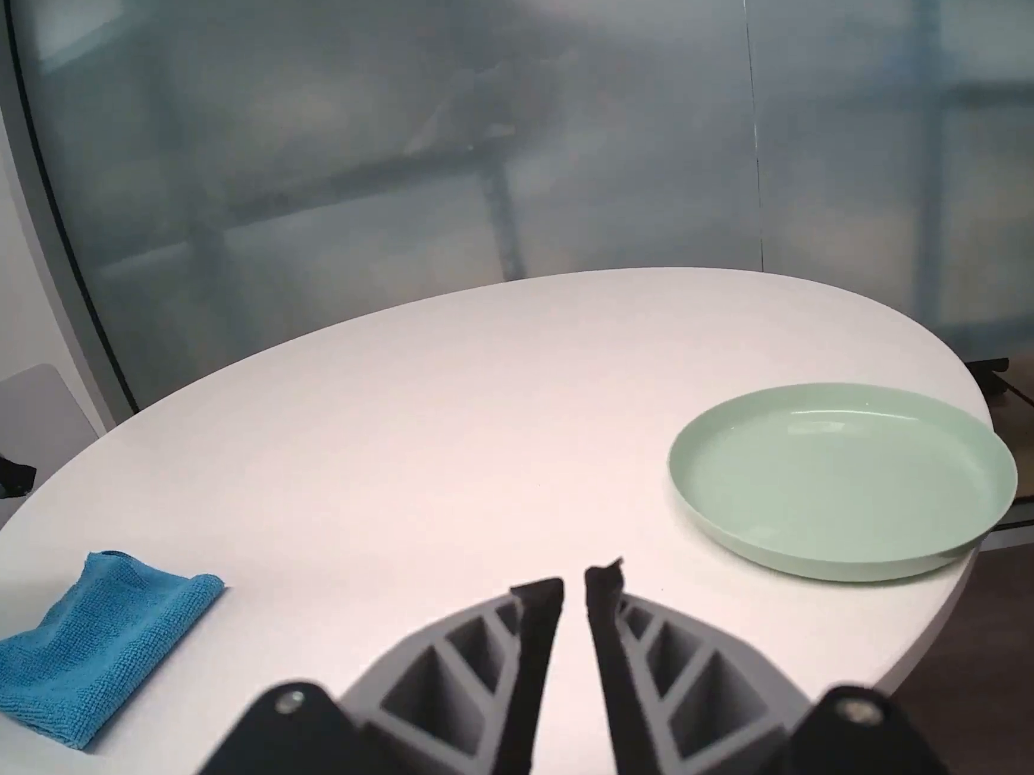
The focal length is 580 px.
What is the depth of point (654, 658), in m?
0.093
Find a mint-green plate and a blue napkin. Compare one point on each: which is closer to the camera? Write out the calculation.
Mint-green plate: pixel (818, 480), depth ≈ 32.8 cm
Blue napkin: pixel (68, 672), depth ≈ 25.8 cm
Compare the depths: 25.8 < 32.8
Closer: blue napkin
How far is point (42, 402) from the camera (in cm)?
91.4
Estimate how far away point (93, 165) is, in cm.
96.9
